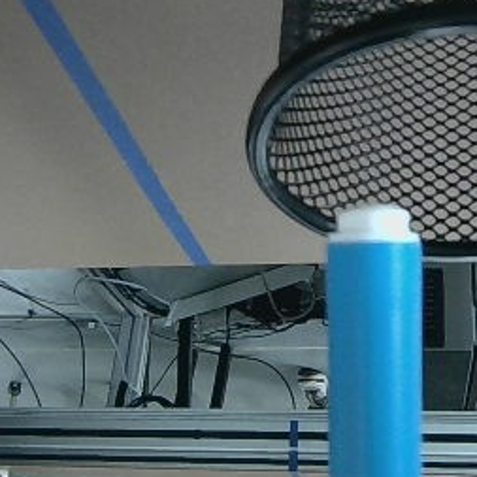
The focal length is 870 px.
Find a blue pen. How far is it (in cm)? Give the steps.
Location: (374, 451)
Edges: (328, 459), (420, 458)
Apparent size = sqrt((420 - 328)**2 + (459 - 458)**2) = 92 px
Real size ~ 1.3 cm
Depth = focal length * real size / apparent size = 870 * 1.3 / 92 = 12.3 cm
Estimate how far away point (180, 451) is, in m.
1.043
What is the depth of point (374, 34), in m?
0.147
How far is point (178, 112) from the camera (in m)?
0.333
